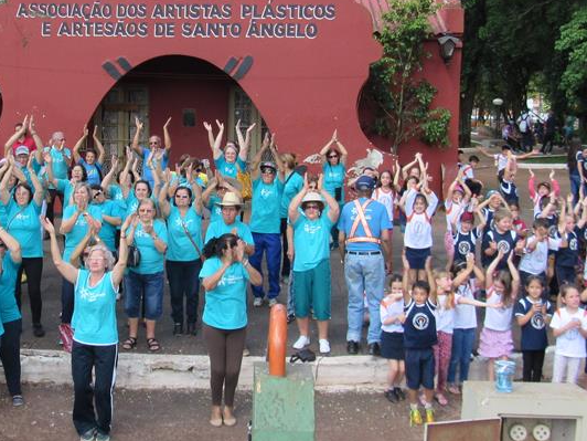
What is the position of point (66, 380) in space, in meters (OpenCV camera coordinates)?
(-2.19, 1.53, 8.36)

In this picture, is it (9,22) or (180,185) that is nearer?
(180,185)

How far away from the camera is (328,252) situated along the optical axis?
883 centimetres

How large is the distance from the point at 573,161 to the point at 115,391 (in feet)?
32.9

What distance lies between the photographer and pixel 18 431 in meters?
7.27

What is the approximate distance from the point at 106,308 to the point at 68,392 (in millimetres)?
1785

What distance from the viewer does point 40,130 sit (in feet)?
50.5

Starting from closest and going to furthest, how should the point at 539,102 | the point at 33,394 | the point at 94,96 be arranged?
the point at 33,394 < the point at 94,96 < the point at 539,102

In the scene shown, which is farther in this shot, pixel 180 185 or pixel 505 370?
pixel 180 185

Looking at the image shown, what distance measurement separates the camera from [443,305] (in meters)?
7.93

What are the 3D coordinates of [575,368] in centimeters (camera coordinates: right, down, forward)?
(242, 126, 804)

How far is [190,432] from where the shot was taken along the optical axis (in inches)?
293

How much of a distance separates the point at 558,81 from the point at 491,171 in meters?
6.29

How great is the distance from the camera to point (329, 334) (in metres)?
9.70

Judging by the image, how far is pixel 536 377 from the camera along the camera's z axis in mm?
8464

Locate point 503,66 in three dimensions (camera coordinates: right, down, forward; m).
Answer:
(7.23, -5.37, 30.94)

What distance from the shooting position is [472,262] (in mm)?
8335

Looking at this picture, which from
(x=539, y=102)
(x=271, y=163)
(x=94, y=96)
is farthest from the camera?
(x=539, y=102)

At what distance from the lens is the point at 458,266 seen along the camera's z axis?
9755 millimetres

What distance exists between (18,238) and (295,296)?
9.54 ft

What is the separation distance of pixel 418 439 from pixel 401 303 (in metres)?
1.18

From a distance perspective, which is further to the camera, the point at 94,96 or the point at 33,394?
the point at 94,96

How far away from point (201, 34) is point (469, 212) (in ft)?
21.5
